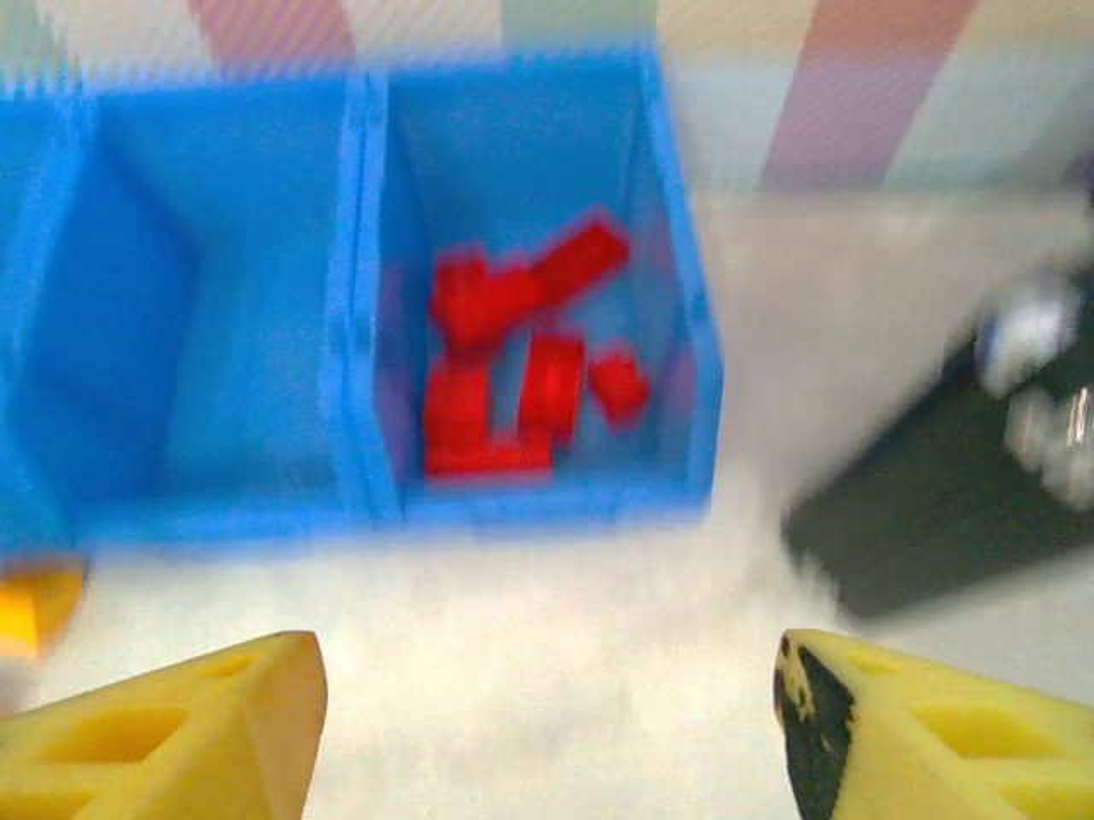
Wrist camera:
[request] Camera stays still; the blue tray seen at x=217, y=340 moves. Right or left to be horizontally centred?
Options: right | left
[reply] right
[request] At a 21 mm opening, is the red studded plastic brick seen at x=594, y=251 narrow enough for the gripper fingers?
Options: Yes | No
[reply] No
[request] The blue tray seen at x=217, y=340: which way does the red lego seen at x=617, y=380 have to move to get there, right or left?
Options: right | left
[reply] left
[request] Would a 14 mm gap between the fingers be too small for the red lego seen at x=617, y=380?
Options: No | Yes
[reply] Yes
[request] Starting from the red lego seen at x=617, y=380, which way in the image do you go to reach the red studded plastic brick seen at x=594, y=251: up or down?
Options: down | up
[reply] up
[request] Direction check: does moving the red studded plastic brick seen at x=594, y=251 to the blue tray seen at x=217, y=340 mean going left or right in the image?
Options: left | right
[reply] left
